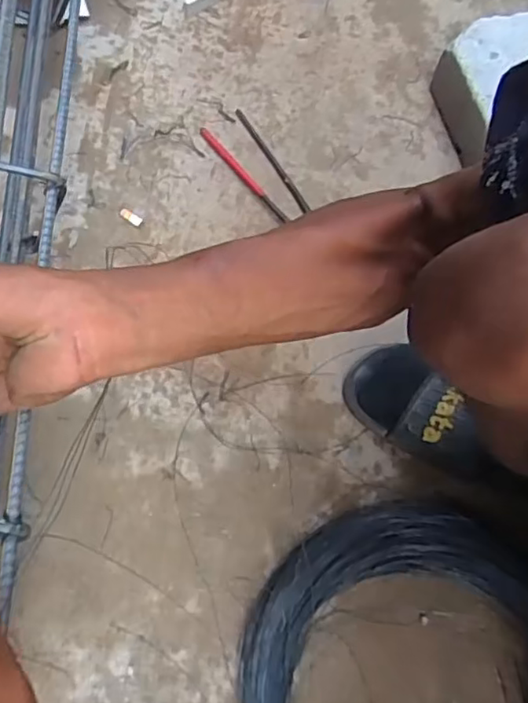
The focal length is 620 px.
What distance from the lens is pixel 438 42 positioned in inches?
31.22

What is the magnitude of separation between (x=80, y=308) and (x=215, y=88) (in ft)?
1.747

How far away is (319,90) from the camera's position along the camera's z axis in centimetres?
75.6

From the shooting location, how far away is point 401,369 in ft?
2.106

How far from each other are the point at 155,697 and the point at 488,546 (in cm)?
32.5

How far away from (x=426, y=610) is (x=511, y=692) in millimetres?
99

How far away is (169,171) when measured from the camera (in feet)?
2.294

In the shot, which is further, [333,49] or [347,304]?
[333,49]

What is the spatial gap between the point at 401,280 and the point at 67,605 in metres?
0.427

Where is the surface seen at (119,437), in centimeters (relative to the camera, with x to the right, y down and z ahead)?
(-14.8, 8.5, 61.6)

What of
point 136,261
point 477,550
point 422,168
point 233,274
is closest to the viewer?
point 233,274

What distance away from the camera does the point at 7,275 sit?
29.5cm

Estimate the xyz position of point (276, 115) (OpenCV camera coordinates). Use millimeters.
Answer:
(13, -287, 737)

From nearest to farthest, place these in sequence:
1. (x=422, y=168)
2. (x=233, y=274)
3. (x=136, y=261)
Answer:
(x=233, y=274), (x=136, y=261), (x=422, y=168)

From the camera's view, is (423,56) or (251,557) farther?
(423,56)

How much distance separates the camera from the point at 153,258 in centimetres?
68.3

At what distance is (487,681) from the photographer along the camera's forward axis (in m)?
0.605

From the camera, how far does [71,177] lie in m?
0.682

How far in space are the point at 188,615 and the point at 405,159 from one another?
0.554 metres

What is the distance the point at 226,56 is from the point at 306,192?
0.689 feet

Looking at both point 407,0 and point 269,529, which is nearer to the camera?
point 269,529

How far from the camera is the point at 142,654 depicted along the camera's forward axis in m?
0.571

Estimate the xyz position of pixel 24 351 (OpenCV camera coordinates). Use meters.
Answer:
(-0.122, -0.001, 0.302)
